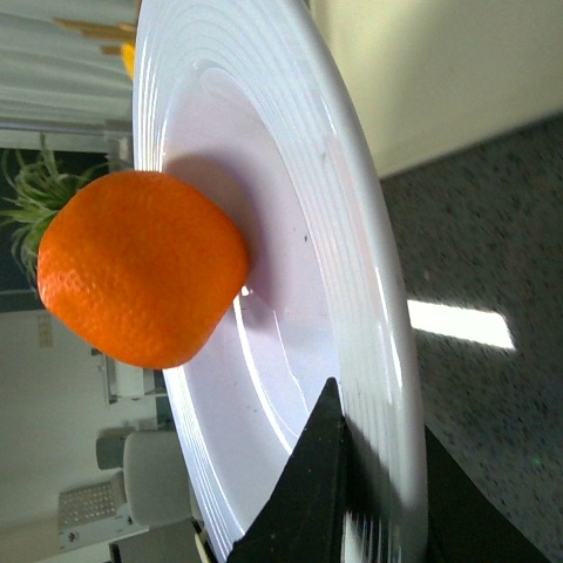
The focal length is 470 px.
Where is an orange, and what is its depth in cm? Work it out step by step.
Pixel: (141, 266)
Edges: (60, 211), (221, 318)
Span in pixels = sqrt((221 - 60)**2 + (318 - 211)**2) = 193 px
True span ~ 6.4 cm
Depth = focal length * true span / span in pixels = 470 * 6.4 / 193 = 15.6 cm
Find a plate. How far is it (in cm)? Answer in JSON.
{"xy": [329, 263], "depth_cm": 7.8}
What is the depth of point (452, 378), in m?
0.243
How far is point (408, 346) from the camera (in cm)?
6.3
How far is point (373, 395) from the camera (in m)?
0.072
